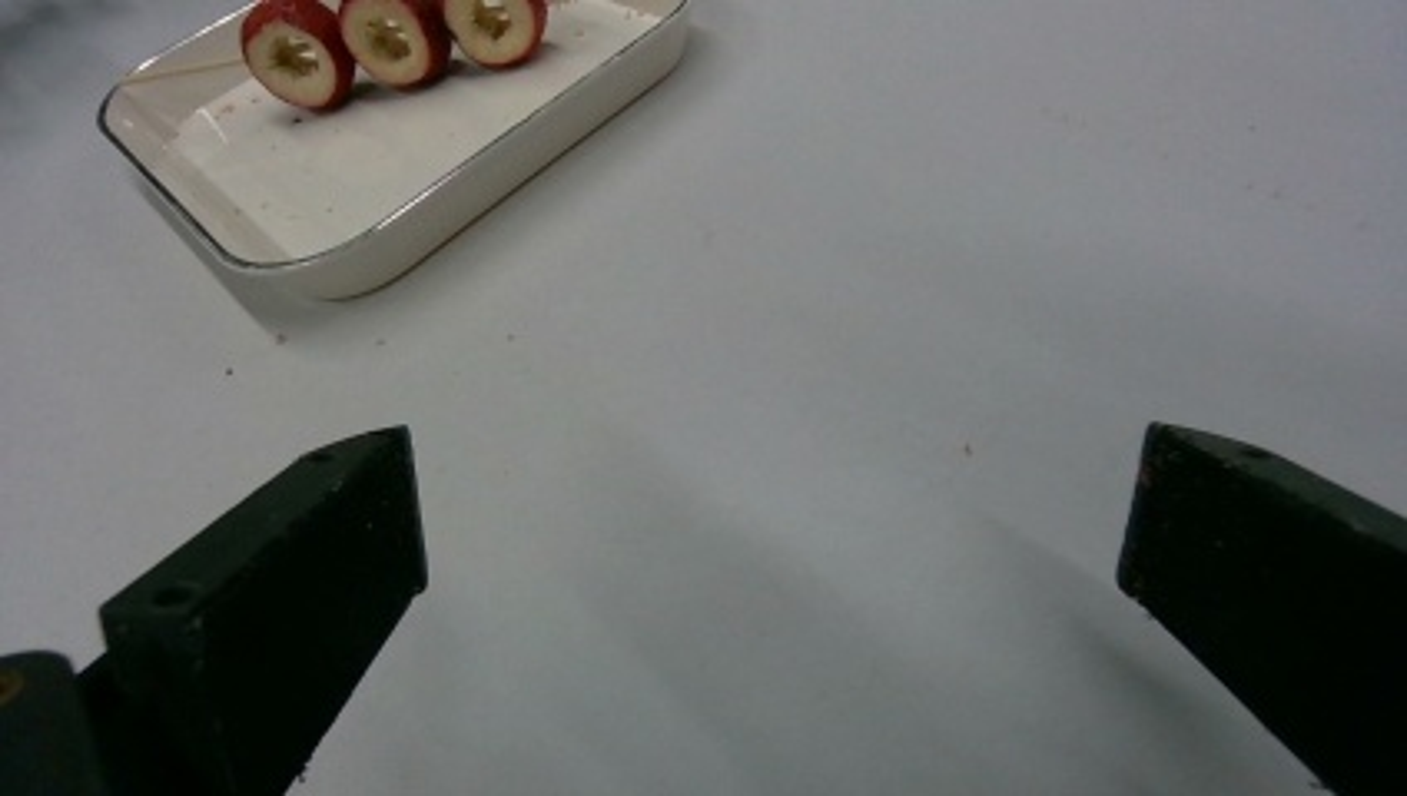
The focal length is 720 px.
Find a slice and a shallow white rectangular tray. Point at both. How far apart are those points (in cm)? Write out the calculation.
Slice: at (300, 61), depth ≈ 21.4 cm
Shallow white rectangular tray: at (320, 197), depth ≈ 20.0 cm
Gap across the image ≈ 4.6 cm
Depth gap = 21.4 - 20.0 = 1.4 cm
Straight-line distance = √(gap across the image² + depth gap²) = √(4.6² + 1.4²) = 4.8 cm
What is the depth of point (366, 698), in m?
0.119
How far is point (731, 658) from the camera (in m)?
0.112
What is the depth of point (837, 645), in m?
0.111
